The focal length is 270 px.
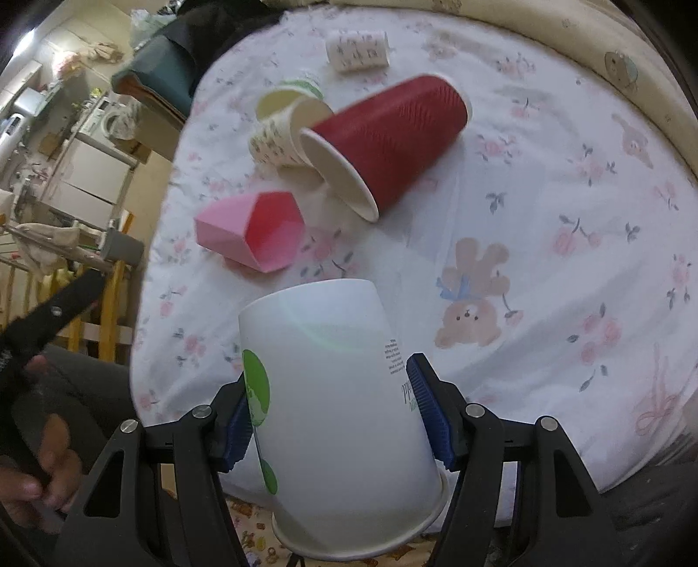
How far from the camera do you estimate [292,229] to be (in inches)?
8.76

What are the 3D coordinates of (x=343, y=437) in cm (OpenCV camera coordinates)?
(0.1, 3.8, 6.2)

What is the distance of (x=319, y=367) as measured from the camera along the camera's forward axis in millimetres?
70

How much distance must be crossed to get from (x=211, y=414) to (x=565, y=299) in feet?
0.670

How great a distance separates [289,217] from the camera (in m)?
0.216

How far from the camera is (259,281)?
234 mm

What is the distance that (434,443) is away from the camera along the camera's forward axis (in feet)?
0.236

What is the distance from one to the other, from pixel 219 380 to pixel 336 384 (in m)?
0.192

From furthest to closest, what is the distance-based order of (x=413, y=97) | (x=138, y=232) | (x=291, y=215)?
1. (x=138, y=232)
2. (x=291, y=215)
3. (x=413, y=97)

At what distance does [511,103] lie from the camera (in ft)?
0.589

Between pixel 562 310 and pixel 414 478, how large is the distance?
14.9 centimetres

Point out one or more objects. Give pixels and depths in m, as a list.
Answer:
- red cup (392, 131): 0.149 m
- white paper cup (336, 392): 0.068 m

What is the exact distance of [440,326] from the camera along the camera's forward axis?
167 mm

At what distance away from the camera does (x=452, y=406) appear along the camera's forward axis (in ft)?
0.244

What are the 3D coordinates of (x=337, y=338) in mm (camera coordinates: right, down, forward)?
(0, 14, 76)

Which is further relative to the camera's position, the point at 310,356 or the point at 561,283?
the point at 561,283

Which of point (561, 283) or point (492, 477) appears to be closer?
point (492, 477)

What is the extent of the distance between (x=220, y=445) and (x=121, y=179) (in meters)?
2.889
